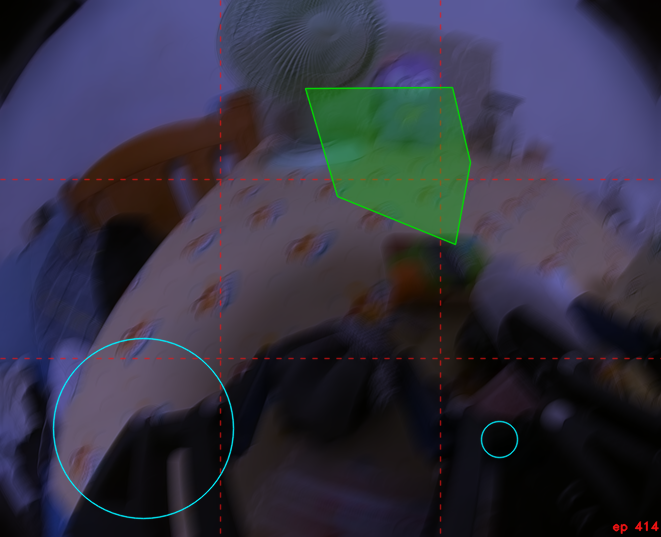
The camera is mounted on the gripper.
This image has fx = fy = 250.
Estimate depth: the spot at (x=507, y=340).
Roughly 88 millimeters.
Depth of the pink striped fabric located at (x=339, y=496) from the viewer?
76 millimeters, roughly.
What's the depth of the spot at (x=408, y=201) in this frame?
I'd say 265 millimeters.
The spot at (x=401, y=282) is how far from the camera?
Looks like 144 millimeters.
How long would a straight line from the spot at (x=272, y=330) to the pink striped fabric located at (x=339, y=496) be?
Roughly 106 millimeters.
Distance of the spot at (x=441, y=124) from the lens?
It's 387 millimeters away.
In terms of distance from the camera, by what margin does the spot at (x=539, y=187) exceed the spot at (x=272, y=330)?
Around 155 millimeters deeper.
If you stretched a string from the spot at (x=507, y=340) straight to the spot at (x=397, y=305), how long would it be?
About 75 millimeters apart.
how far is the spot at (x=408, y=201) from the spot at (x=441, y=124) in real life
Around 282 millimeters.
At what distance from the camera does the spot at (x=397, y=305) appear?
Looks like 153 millimeters.
